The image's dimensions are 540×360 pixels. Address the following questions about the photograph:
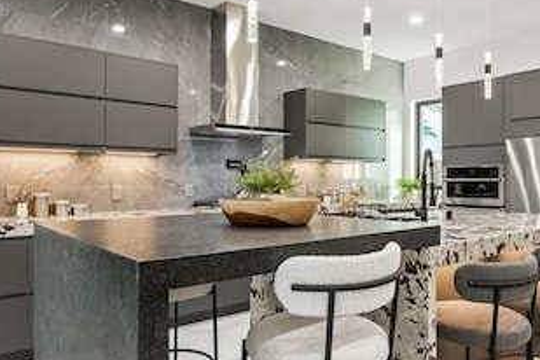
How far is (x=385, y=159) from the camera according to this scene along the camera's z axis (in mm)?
6503

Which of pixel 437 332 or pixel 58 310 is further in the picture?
pixel 437 332

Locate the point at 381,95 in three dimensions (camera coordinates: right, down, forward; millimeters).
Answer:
(1573, -1183, 6723)

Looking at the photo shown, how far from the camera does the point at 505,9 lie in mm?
4759

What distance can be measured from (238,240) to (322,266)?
0.98 ft

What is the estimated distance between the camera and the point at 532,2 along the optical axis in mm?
4564

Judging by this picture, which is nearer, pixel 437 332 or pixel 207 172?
pixel 437 332

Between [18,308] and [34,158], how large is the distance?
125 centimetres

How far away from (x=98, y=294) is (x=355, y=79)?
5557 millimetres

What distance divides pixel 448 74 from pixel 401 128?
1.06 metres

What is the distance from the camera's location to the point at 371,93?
6590 millimetres

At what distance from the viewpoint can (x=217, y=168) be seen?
499 cm

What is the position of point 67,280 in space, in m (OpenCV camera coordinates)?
(-0.64, 0.32, 1.57)

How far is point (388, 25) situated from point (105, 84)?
3.13m

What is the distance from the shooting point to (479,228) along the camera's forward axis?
8.21ft

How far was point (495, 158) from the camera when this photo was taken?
5.28 m

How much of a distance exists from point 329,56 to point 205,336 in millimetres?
3785

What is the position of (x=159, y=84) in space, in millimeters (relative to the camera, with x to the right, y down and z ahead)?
(-948, -829, 4277)

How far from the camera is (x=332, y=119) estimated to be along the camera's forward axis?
5615 millimetres

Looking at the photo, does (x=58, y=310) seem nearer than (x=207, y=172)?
Yes

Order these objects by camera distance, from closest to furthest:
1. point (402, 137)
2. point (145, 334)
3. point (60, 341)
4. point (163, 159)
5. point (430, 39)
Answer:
point (145, 334) → point (60, 341) → point (163, 159) → point (430, 39) → point (402, 137)

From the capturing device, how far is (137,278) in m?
1.10

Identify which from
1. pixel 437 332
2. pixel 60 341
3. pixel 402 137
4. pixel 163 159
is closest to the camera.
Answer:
pixel 60 341
